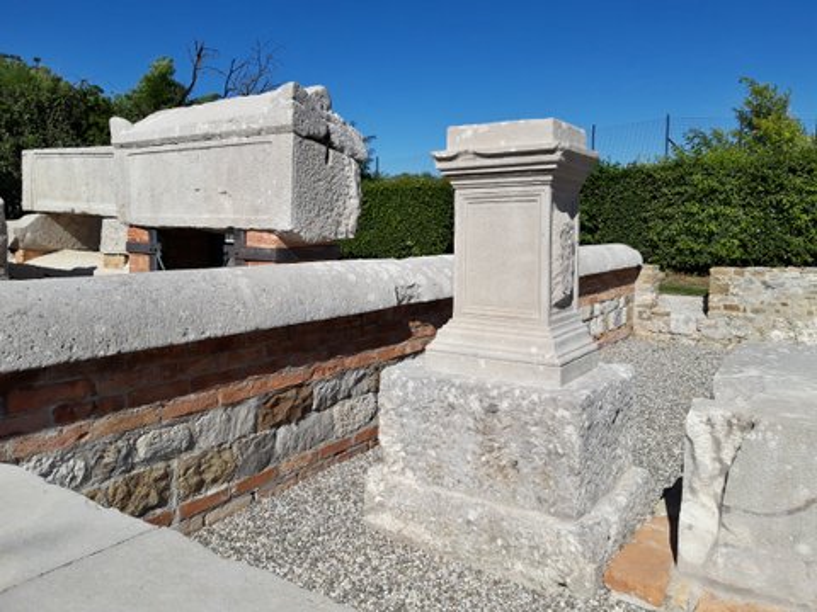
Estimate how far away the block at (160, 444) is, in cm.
272.4
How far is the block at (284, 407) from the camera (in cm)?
329.6
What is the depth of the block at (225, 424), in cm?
298.4
